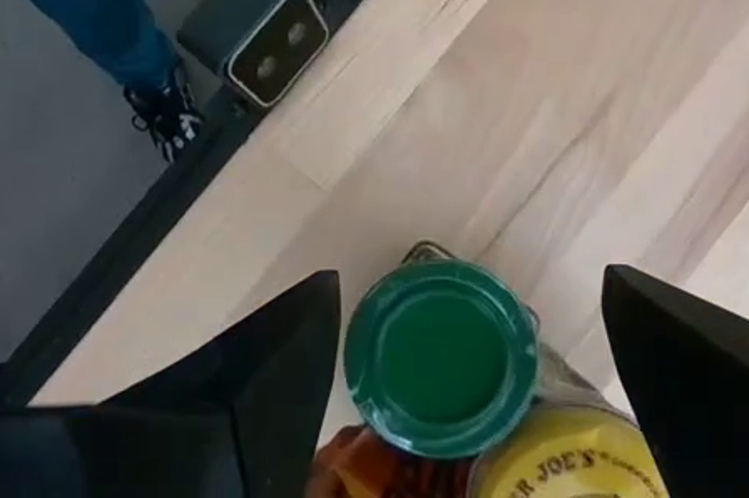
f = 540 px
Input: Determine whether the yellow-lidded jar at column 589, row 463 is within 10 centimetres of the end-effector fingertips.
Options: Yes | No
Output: Yes
